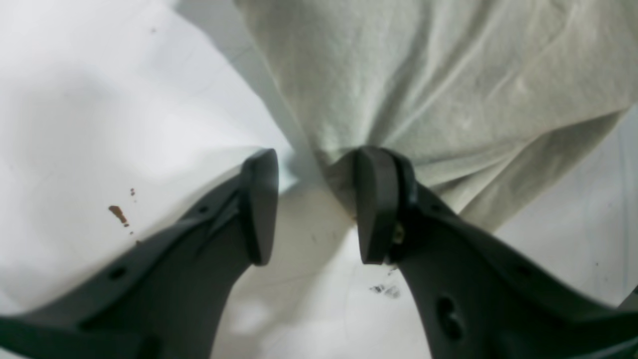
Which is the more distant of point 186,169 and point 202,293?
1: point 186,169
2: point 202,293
1: point 186,169
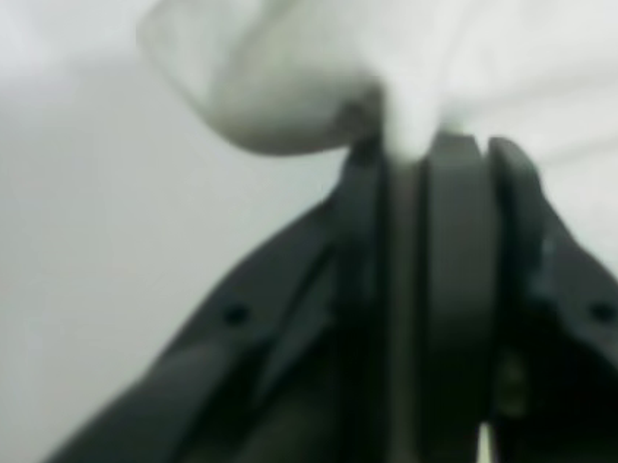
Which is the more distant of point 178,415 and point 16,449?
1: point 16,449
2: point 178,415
1: point 16,449
